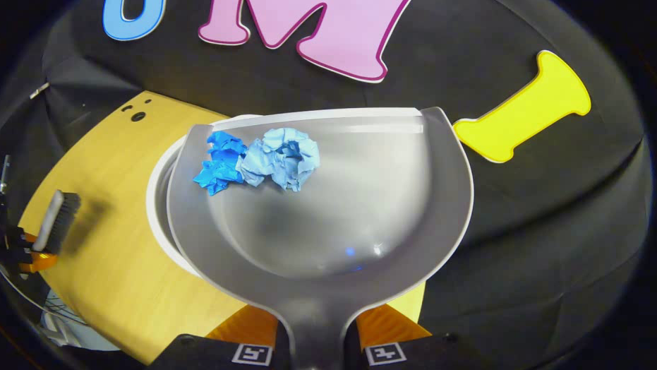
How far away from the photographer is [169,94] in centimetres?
50.9

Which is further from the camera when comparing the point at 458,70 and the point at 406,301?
the point at 406,301

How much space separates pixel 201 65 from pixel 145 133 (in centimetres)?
30.4

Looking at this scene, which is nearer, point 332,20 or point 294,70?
point 332,20

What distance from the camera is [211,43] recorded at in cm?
31.1

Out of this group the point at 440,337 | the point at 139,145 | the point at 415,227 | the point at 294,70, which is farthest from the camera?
the point at 139,145

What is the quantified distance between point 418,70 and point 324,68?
0.471ft

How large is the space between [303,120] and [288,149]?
0.093 ft

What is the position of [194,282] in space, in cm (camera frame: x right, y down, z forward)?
(-23.2, 19.4, 31.0)

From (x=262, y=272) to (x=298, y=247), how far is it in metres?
0.031

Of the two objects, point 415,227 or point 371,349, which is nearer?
point 371,349

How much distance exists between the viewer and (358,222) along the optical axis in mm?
150

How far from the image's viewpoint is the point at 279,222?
152 mm

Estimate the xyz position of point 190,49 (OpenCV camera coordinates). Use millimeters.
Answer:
(-282, -332, 328)

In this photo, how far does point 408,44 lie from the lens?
0.240m

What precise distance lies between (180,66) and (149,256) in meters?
0.483

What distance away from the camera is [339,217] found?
15.2 centimetres

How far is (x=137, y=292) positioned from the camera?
0.819 feet

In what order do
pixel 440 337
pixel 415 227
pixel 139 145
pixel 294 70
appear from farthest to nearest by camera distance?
pixel 139 145
pixel 294 70
pixel 415 227
pixel 440 337

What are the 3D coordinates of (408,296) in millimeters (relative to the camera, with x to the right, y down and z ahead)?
(183, 280, 425)

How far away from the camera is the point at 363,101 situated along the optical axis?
13.89 inches

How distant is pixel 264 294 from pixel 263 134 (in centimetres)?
13.2

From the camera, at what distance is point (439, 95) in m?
0.290
